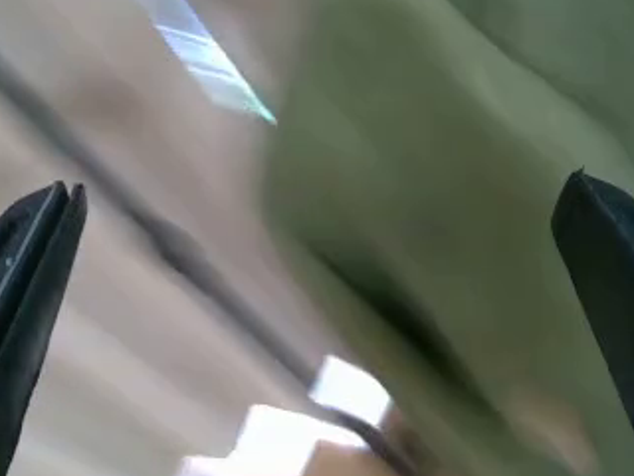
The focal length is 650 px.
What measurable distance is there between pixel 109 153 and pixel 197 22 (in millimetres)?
202

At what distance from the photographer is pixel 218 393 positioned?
3.829 ft

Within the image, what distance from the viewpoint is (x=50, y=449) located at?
3.643 feet

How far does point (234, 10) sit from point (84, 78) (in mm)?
197

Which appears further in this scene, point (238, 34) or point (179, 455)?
point (179, 455)

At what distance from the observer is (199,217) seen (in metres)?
0.927

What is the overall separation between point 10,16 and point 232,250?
45.2cm

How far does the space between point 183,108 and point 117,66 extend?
9.8 centimetres

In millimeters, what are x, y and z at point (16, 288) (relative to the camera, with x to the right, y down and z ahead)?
(-49, 8, 103)

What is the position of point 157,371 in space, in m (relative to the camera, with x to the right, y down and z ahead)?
(-0.270, 0.223, 1.070)

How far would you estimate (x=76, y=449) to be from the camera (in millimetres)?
1133

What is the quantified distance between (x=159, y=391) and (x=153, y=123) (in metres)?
0.504

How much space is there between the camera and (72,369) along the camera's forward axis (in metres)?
1.018

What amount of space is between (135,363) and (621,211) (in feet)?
3.289

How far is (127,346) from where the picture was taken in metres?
1.008

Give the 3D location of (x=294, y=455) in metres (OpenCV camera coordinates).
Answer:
(-0.053, 0.458, 1.377)

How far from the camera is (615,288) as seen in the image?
0.126 m

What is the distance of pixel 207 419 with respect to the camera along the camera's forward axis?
1.203m

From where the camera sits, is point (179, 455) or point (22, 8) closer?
point (22, 8)

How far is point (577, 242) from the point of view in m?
0.142
